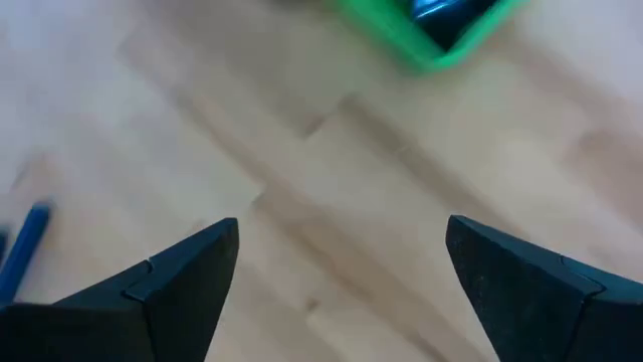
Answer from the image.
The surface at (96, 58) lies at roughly 24.0 cm from the camera.
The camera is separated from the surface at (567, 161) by 19.8 cm.
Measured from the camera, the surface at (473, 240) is 9.1 cm away.
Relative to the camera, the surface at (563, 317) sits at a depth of 6.4 cm.
